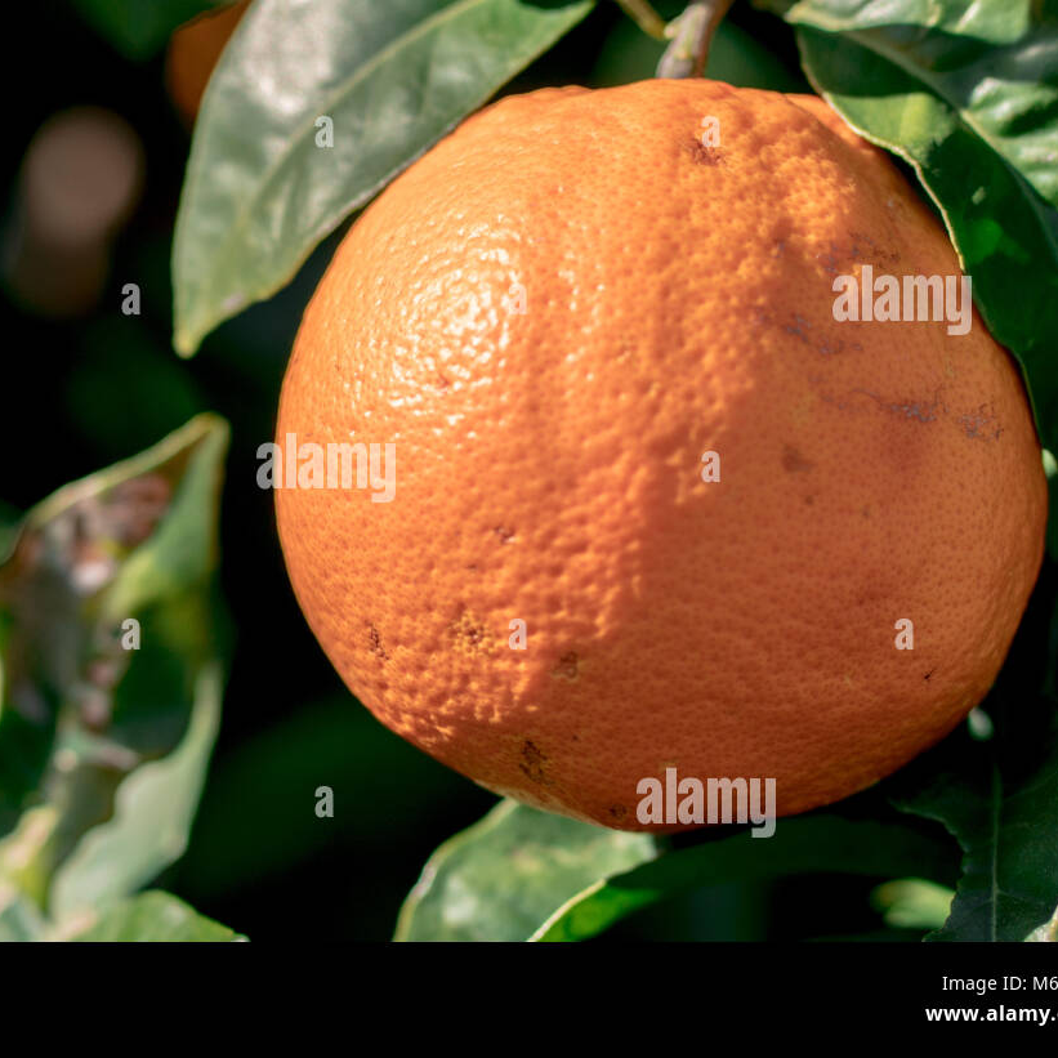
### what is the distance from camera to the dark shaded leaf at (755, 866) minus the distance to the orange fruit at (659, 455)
37 mm

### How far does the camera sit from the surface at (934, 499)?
157 mm

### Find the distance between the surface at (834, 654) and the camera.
157 mm

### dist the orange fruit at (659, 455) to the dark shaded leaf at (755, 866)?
60 mm

